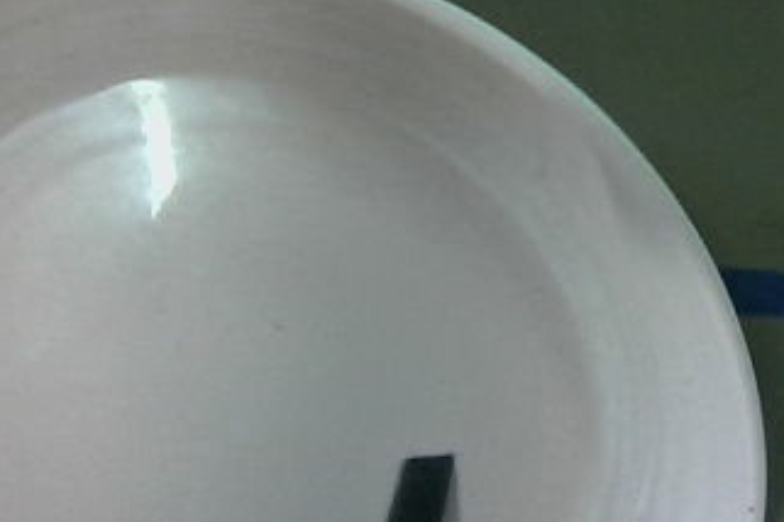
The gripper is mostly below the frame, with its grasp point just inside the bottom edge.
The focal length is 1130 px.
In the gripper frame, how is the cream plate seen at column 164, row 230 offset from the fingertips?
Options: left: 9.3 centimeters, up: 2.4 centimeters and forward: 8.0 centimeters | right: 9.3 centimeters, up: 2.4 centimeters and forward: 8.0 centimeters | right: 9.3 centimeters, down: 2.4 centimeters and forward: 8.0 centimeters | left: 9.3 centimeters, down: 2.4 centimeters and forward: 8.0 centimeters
left: 9.3 centimeters, up: 2.4 centimeters and forward: 8.0 centimeters
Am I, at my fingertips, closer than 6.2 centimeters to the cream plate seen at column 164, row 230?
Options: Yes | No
No
